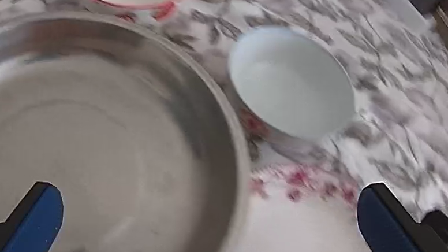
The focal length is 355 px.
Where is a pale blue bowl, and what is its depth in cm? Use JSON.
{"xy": [290, 84], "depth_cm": 31.8}
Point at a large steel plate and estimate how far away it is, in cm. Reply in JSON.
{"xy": [71, 167], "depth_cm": 22.0}
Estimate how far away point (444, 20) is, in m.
0.56
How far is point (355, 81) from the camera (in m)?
0.38
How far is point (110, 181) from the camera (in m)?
0.22
